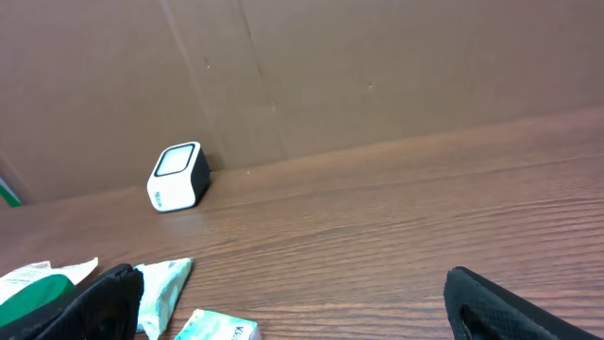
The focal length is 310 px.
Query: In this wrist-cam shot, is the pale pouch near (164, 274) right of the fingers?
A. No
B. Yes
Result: A
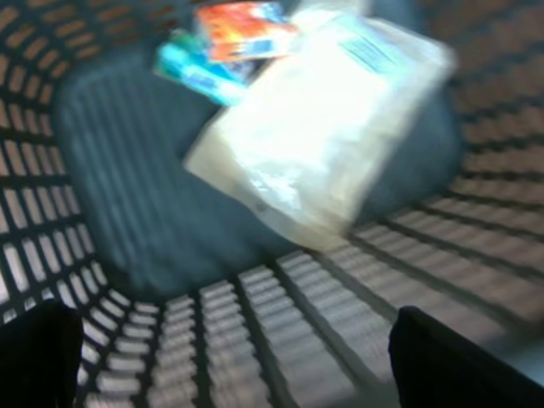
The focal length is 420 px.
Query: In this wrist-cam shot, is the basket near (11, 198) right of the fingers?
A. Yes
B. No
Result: B
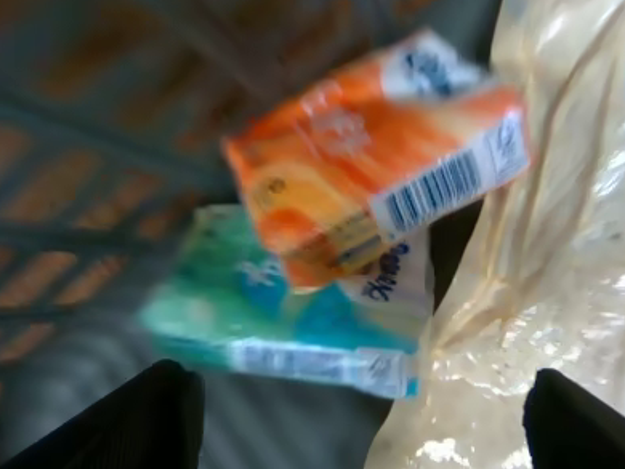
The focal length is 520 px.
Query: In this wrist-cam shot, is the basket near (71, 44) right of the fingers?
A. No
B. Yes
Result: A
